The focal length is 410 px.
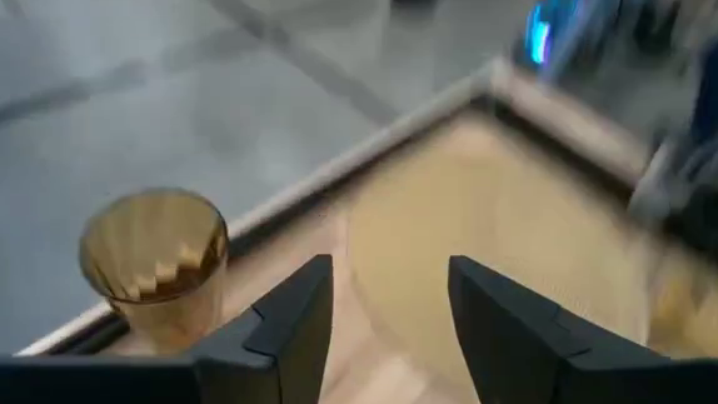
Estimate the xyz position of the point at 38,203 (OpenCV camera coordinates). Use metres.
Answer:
(-1.155, 0.004, 1.424)

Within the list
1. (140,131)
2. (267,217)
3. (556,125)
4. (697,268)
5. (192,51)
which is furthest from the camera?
(192,51)

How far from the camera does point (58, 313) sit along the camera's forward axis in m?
1.218

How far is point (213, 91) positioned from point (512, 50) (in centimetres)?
182.6

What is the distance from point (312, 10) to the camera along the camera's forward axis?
2444mm

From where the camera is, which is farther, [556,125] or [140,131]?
[140,131]

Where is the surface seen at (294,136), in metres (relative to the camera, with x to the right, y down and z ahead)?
(-0.285, -0.287, 1.787)

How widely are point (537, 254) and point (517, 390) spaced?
47.5cm

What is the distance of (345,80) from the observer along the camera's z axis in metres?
2.087

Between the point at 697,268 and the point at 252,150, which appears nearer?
the point at 697,268

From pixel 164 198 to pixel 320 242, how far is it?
0.190 meters

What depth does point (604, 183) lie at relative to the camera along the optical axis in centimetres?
61.0

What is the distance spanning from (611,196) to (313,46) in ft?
6.356

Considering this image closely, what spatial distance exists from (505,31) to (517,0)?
50.6cm

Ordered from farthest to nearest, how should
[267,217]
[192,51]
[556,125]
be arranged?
[192,51] > [556,125] > [267,217]

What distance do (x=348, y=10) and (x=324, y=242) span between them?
240.0cm

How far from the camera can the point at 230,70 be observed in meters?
1.993

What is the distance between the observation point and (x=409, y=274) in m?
0.454

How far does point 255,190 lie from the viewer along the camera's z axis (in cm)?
158.3

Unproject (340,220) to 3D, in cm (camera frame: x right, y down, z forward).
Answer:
(-2.2, 2.2, 48.2)

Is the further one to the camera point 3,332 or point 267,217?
point 3,332

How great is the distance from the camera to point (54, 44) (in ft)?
6.312

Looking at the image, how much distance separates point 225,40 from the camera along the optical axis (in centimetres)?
213.5
